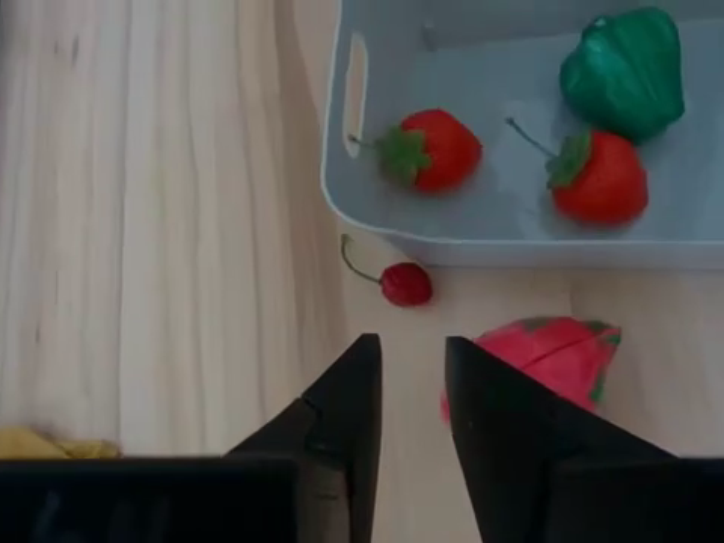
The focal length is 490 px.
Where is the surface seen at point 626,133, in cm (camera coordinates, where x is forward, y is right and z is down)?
(21.0, 11.5, -6.0)

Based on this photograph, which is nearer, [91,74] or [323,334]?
[323,334]

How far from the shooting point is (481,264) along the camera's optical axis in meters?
0.237

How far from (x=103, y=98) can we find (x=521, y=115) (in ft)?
0.950

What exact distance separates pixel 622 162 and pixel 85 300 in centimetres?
31.2

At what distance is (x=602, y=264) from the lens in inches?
8.67

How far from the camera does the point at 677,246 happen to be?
0.185 m

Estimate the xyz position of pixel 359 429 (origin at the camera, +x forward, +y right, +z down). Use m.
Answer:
(0.066, 0.000, 0.021)

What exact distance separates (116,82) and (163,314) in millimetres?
182

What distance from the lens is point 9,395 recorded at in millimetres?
311

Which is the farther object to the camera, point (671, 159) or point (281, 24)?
point (281, 24)

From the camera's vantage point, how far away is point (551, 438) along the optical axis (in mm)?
62

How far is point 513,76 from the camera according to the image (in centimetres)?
25.8

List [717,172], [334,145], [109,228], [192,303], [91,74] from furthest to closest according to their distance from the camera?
[91,74] → [109,228] → [192,303] → [717,172] → [334,145]

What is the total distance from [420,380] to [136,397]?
0.167 meters

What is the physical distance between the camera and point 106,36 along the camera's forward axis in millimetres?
369

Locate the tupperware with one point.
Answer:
[380,211]

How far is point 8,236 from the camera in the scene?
0.347m
